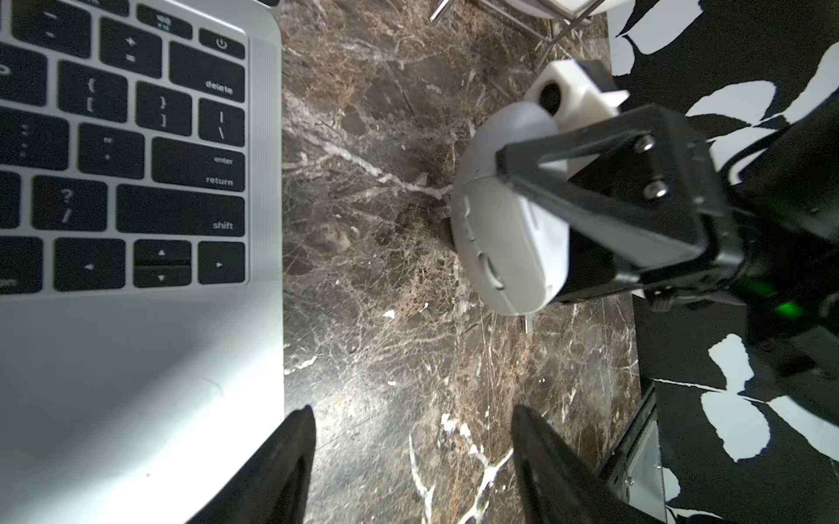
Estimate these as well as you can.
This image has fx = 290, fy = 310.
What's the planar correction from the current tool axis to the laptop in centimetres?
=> It needs 10.1 cm left and 4.8 cm up.
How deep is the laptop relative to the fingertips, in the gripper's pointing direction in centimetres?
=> 4.0 cm in the pointing direction.
